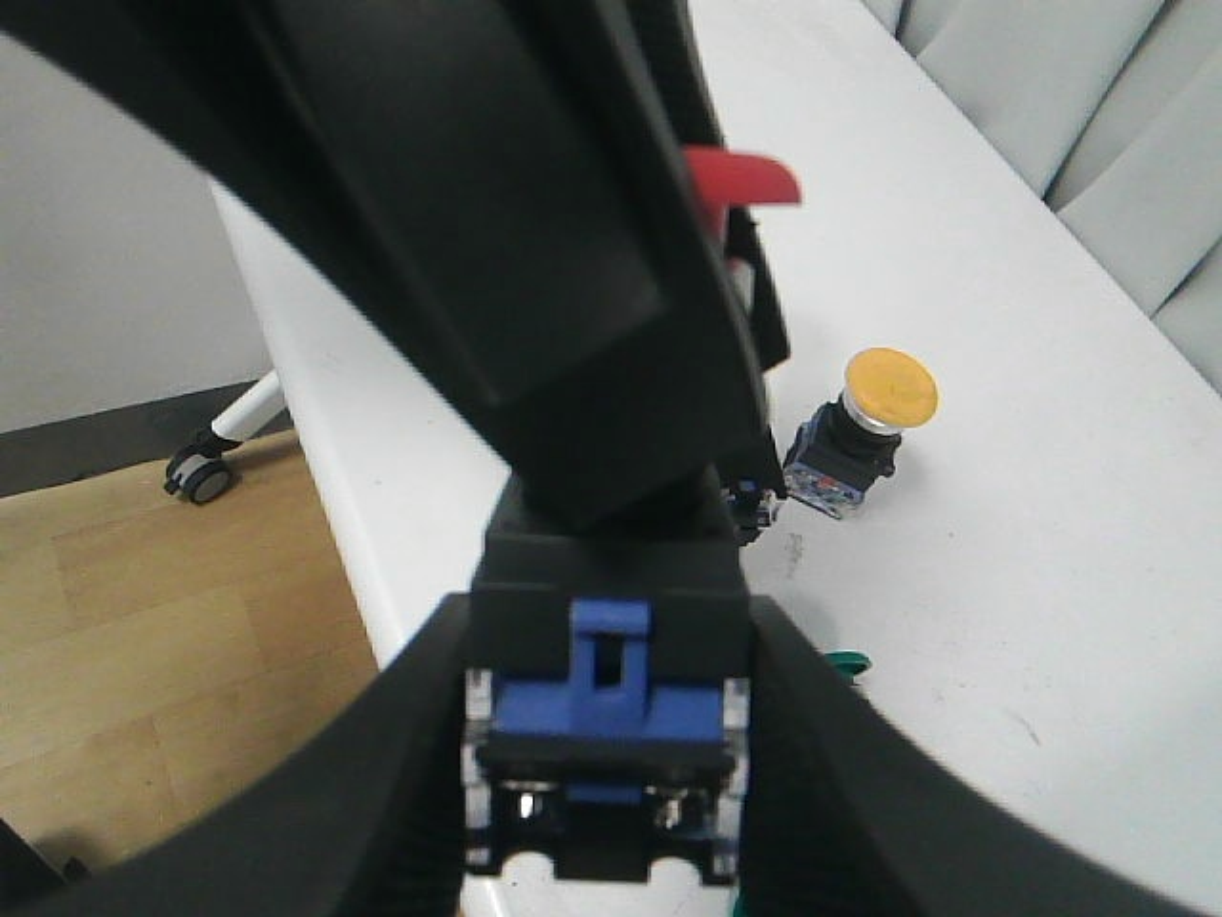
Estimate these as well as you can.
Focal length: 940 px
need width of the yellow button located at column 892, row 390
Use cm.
Probably around 3.8 centimeters.
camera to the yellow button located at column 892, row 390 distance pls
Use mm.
About 385 millimeters from the camera.
